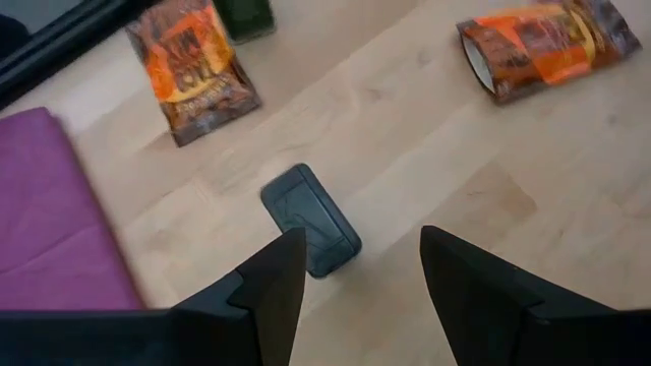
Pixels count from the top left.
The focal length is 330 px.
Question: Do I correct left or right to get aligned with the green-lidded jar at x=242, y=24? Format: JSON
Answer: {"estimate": "left"}

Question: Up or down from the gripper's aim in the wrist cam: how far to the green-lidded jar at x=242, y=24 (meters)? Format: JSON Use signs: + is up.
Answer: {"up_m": 0.088}

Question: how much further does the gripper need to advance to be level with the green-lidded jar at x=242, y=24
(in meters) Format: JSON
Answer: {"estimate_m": 0.200}

